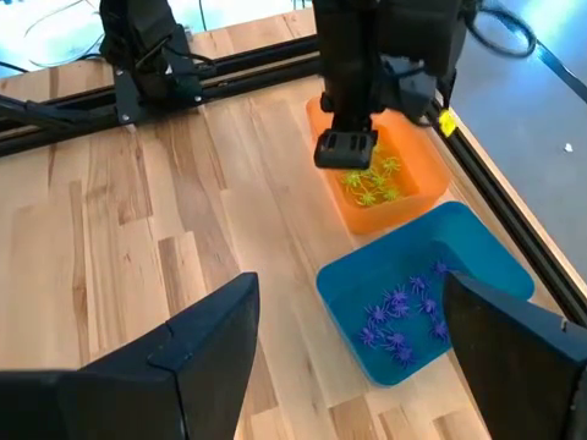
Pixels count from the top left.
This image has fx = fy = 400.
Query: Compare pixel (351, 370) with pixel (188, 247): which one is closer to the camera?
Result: The nearer one is pixel (351, 370).
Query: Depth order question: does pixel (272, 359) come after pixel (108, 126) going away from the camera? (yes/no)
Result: no
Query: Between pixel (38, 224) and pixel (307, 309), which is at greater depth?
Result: Pixel (38, 224) lies farther out.
